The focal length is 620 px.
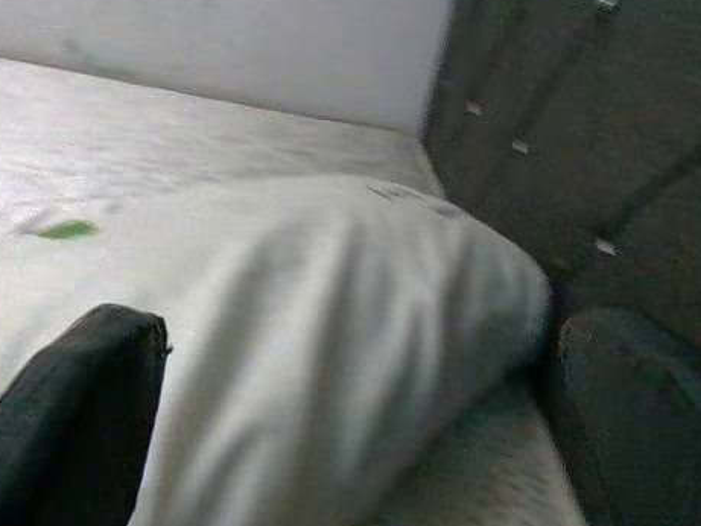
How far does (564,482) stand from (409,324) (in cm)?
19.6

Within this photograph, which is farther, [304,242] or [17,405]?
[304,242]

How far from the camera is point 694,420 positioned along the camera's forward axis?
72 millimetres

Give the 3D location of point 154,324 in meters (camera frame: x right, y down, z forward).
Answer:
(-0.031, 0.010, 0.097)

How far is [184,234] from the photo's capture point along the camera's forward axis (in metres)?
0.40

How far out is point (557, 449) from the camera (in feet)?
1.63

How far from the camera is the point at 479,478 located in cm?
46.2

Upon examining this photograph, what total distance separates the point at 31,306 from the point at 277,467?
0.549 feet

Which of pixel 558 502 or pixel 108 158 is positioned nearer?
pixel 558 502

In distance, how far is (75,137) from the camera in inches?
38.27

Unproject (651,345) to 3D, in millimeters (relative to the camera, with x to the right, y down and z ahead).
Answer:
(40, 11, 84)

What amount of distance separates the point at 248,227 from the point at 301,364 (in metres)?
0.13

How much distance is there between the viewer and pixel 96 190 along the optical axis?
2.654 feet

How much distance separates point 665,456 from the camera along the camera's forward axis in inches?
3.04

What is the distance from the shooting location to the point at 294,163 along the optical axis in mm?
1062

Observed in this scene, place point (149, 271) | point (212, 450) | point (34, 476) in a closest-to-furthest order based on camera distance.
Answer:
point (34, 476)
point (212, 450)
point (149, 271)

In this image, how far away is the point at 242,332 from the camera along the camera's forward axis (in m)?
0.32

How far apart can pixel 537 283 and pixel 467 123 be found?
48.9cm

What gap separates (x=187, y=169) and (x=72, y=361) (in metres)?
0.91

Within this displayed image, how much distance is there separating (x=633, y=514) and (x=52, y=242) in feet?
1.28

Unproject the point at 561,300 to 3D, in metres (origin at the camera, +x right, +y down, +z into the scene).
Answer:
(0.186, 0.033, 0.558)

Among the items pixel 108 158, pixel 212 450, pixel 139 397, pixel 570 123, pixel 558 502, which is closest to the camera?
pixel 139 397

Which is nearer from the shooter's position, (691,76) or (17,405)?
(17,405)
